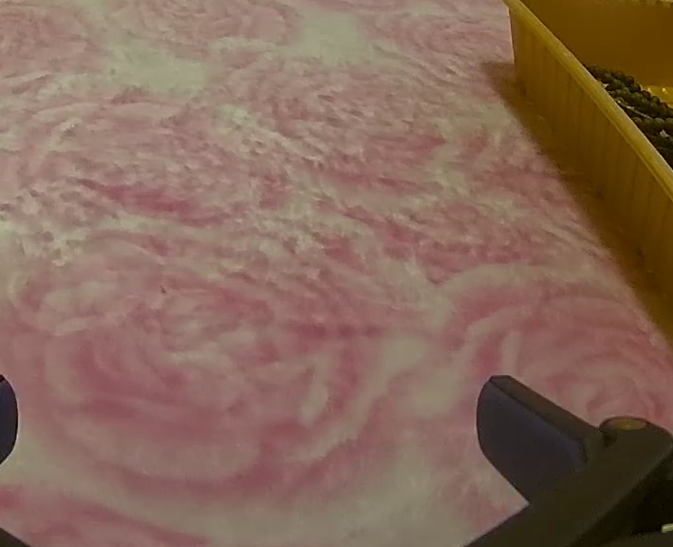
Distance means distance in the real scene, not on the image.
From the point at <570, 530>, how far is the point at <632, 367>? Somewhere around 217 millimetres.
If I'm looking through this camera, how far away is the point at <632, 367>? Roughly 268 millimetres.
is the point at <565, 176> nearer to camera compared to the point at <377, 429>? no
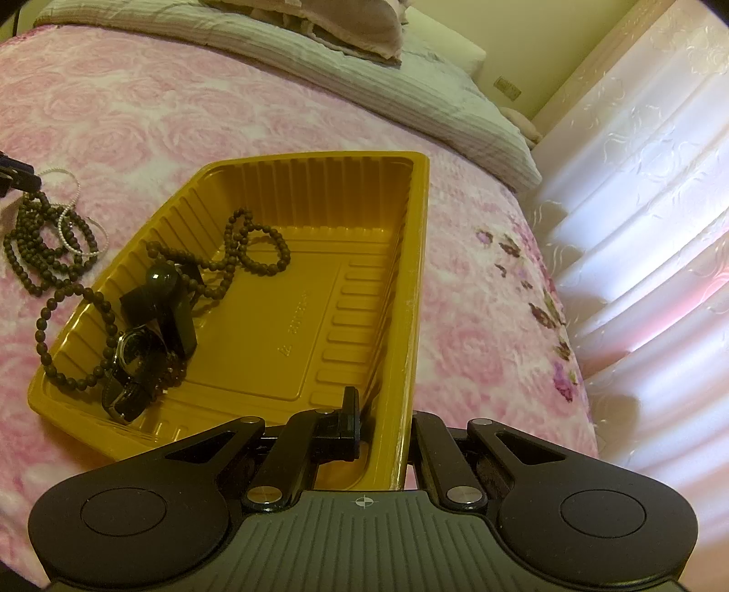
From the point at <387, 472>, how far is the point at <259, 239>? Somewhere around 247 millimetres.
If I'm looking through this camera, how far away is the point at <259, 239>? Roughly 287 millimetres.
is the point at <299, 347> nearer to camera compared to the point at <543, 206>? yes
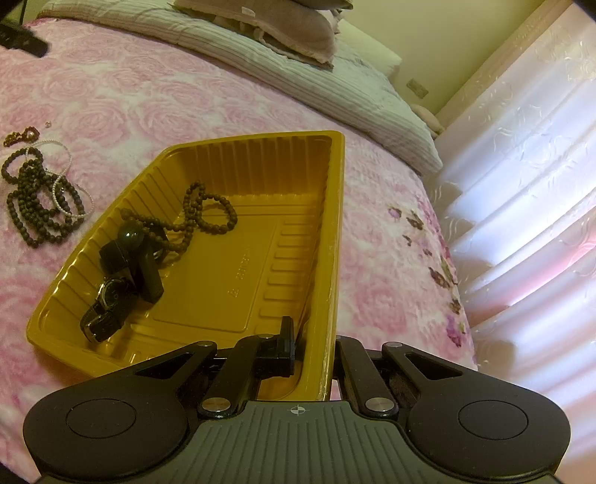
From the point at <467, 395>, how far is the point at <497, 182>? Somewhere around 1444 millimetres.
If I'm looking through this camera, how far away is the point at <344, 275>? Roughly 371 millimetres.
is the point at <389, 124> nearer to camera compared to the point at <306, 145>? no
